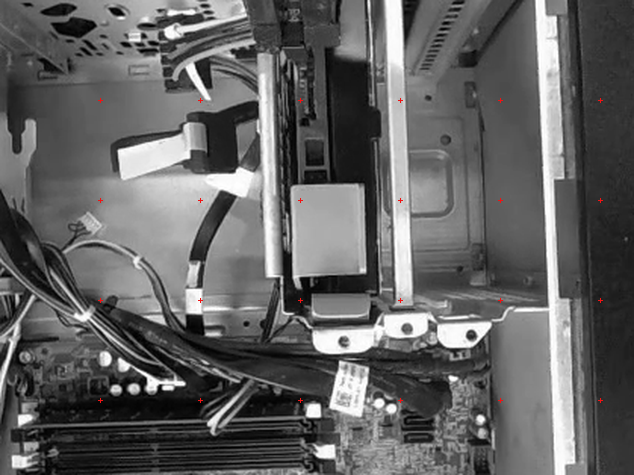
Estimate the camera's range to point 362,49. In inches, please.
7.0 inches
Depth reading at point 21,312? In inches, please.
11.5 inches
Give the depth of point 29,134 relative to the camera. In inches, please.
10.7 inches
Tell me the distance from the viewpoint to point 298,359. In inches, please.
9.5 inches
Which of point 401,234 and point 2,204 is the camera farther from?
point 2,204
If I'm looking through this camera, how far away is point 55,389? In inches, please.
12.2 inches
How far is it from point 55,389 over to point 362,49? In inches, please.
9.5 inches
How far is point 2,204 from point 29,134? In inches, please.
2.6 inches
